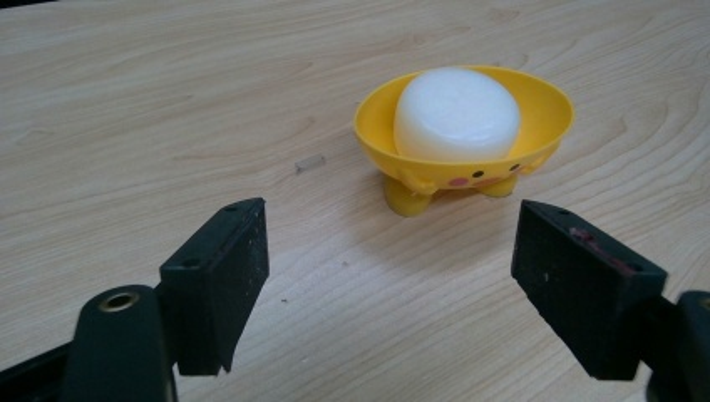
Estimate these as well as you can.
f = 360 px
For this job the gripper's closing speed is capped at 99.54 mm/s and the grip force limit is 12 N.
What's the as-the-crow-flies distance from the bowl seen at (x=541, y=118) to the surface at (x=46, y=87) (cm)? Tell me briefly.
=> 34.5cm
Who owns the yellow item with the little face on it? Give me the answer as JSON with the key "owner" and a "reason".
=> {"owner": null, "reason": "The photo doesn't show who owns it, so I can't tell."}
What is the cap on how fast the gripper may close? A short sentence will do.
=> The gripper's closing speed is capped at 99.54 mm/s.
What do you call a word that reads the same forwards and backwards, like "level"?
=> A palindrome
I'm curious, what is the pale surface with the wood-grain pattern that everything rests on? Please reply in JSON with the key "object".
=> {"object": "tabletop"}
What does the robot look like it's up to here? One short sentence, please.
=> Its open gripper seems to be approaching a yellow dish with a rounded white object in it, perhaps to pick something up.
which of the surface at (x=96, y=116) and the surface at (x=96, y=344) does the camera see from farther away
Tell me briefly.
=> the surface at (x=96, y=116)
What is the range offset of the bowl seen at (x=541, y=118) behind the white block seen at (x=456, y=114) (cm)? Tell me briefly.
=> 3.1cm, approximately.
